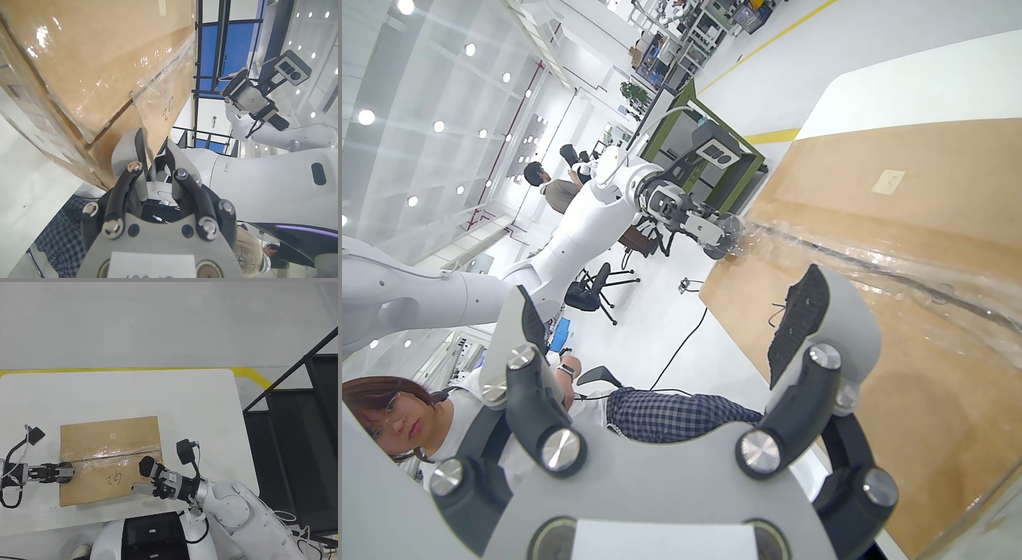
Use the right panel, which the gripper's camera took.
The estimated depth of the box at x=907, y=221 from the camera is 0.18 m.
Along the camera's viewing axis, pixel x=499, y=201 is 5.32 m out.
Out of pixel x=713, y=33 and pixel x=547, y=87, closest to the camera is pixel x=713, y=33.
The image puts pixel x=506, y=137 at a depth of 4.97 m.
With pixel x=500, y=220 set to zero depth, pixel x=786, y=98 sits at -3.54 m.
